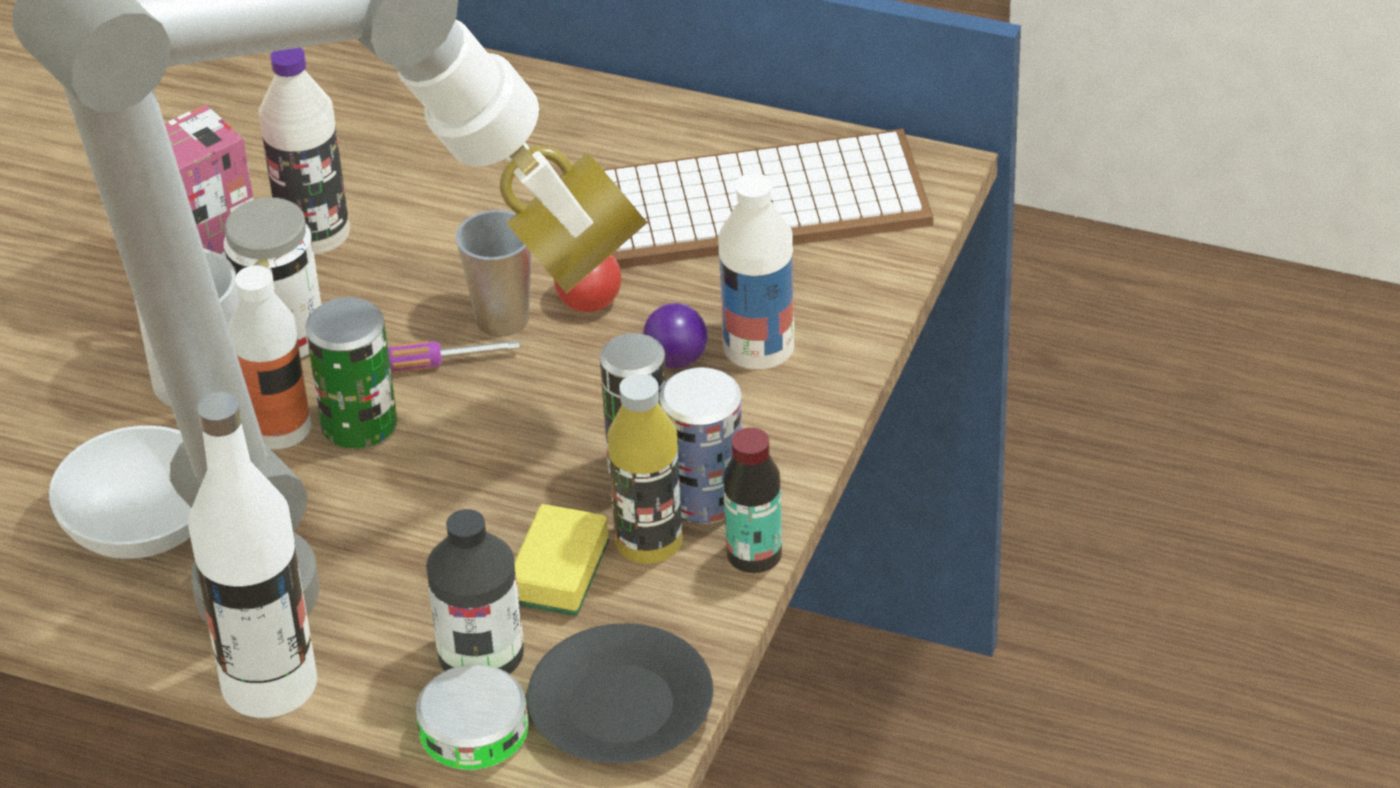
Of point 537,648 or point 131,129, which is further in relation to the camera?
point 537,648

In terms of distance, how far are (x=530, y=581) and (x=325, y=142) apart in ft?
1.664

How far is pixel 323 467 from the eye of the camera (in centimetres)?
279.3

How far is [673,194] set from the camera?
301.5 cm

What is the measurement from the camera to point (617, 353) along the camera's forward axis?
2686mm

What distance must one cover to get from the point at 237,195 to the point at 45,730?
88.2 centimetres

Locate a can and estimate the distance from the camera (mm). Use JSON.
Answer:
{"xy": [351, 372], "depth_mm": 2742}

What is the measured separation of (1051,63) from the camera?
12.914ft

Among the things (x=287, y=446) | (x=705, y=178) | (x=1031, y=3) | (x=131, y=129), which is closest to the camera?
(x=131, y=129)

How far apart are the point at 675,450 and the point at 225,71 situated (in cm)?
80.3

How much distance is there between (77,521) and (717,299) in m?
0.599

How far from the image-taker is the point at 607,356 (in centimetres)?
268.3

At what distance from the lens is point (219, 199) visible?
2.877 meters

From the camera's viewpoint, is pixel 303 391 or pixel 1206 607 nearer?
pixel 303 391

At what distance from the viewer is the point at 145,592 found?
8.835ft

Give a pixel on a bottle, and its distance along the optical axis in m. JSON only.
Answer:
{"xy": [304, 149], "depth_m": 2.915}

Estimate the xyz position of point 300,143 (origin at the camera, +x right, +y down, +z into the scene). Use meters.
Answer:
(-0.353, -0.221, 2.910)

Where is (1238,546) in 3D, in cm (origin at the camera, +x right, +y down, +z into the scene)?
(59.9, 17.0, 366.2)

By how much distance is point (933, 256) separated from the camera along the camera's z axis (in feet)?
9.727
